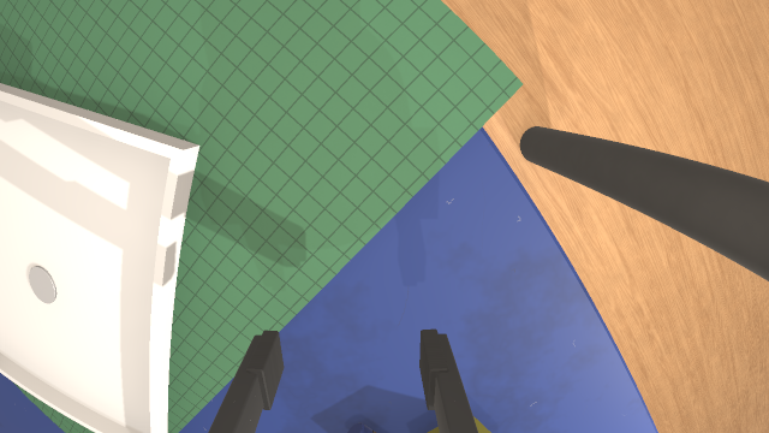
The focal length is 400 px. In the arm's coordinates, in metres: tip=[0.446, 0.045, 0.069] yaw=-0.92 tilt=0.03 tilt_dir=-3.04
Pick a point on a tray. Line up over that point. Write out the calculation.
Tray: pixel (90, 259)
Where the gripper would land: (355, 302)
Gap right in the picture: about -0.139 m
Gap up in the picture: about 0.022 m
Picture right, in the arm's axes = (cos(yaw), sin(yaw)) = (cos(-0.92), sin(-0.92)) = (0.606, -0.796)
Picture up, in the arm's axes = (-sin(yaw), cos(yaw)) = (0.796, 0.606)
Move = gap right * picture right + gap up * picture up = -0.139 * (0.606, -0.796) + 0.022 * (0.796, 0.606) = (-0.067, 0.124) m
Target = tip + move = (0.446, 0.045) + (-0.067, 0.124) = (0.379, 0.169) m
Distance to move = sqrt((-0.067)^2 + 0.124^2) = 0.141 m
Lined up to begin with (within 0.02 m)? 0.141 >= 0.02, so no
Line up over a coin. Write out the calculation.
Coin: pixel (42, 284)
Where the gripper would land: (355, 302)
Gap right in the picture: about -0.186 m
Gap up in the picture: about 0.006 m
Picture right, in the arm's axes = (cos(yaw), sin(yaw)) = (cos(-0.92), sin(-0.92)) = (0.606, -0.796)
Picture up, in the arm's axes = (-sin(yaw), cos(yaw)) = (0.796, 0.606)
Move = gap right * picture right + gap up * picture up = -0.186 * (0.606, -0.796) + 0.006 * (0.796, 0.606) = (-0.108, 0.152) m
Target = tip + move = (0.446, 0.045) + (-0.108, 0.152) = (0.338, 0.197) m
Distance to move = sqrt((-0.108)^2 + 0.152^2) = 0.186 m
Lined up to begin with (within 0.02 m)? 0.186 >= 0.02, so no
